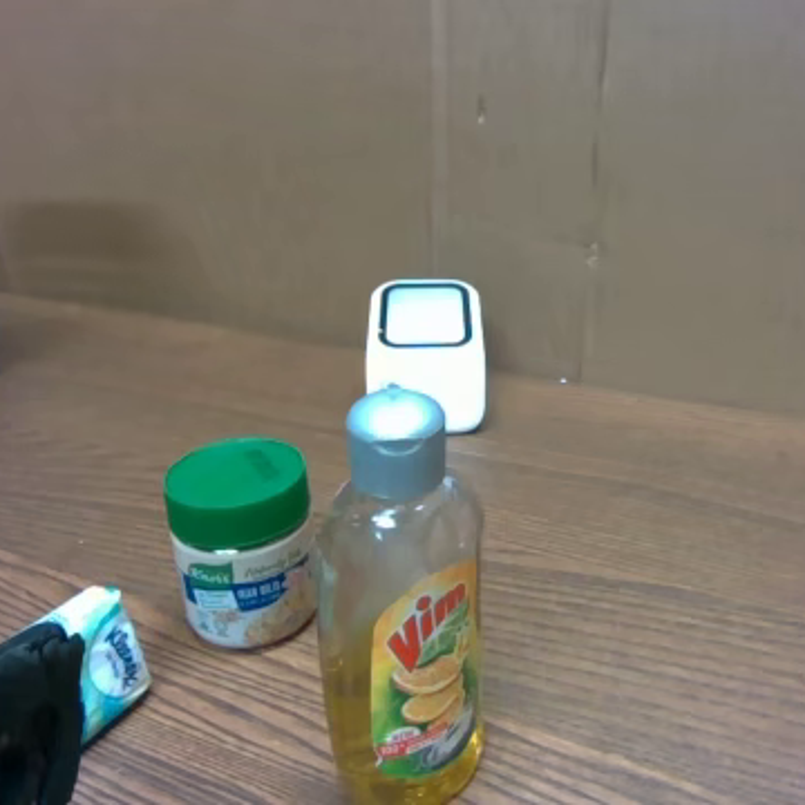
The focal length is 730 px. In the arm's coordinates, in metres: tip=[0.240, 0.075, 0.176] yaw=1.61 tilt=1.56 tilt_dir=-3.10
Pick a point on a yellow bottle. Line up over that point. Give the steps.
Yellow bottle: pixel (403, 604)
Going straight down, the gripper lands: below the picture
Offset right in the picture ≈ -0.021 m
Offset up in the picture ≈ 0.110 m
Picture right, in the arm's axes = (cos(yaw), sin(yaw)) = (cos(1.61), sin(1.61)) = (-0.039, 0.999)
Picture up, in the arm's axes = (-sin(yaw), cos(yaw)) = (-0.999, -0.039)
Move = offset right × picture right + offset up × picture up = -0.021 × (-0.039, 0.999) + 0.110 × (-0.999, -0.039) = (-0.109, -0.025) m
Target = tip + move = (0.240, 0.075) + (-0.109, -0.025) = (0.131, 0.050) m
Distance to move = √((-0.109)² + (-0.025)²) = 0.112 m
Lined up before the move (within 0.02 m)? 0.112 ≥ 0.02, so no
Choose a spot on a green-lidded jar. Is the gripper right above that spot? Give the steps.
Green-lidded jar: pixel (238, 544)
Going straight down, the gripper lands: below the picture
Offset right in the picture ≈ -0.104 m
Offset up in the picture ≈ 0.193 m
Picture right, in the arm's axes = (cos(yaw), sin(yaw)) = (cos(1.61), sin(1.61)) = (-0.039, 0.999)
Picture up, in the arm's axes = (-sin(yaw), cos(yaw)) = (-0.999, -0.039)
Move = offset right × picture right + offset up × picture up = -0.104 × (-0.039, 0.999) + 0.193 × (-0.999, -0.039) = (-0.189, -0.111) m
Target = tip + move = (0.240, 0.075) + (-0.189, -0.111) = (0.051, -0.036) m
Distance to move = √((-0.189)² + (-0.111)²) = 0.219 m
Lined up (within 0.02 m)? 0.219 ≥ 0.02, so no
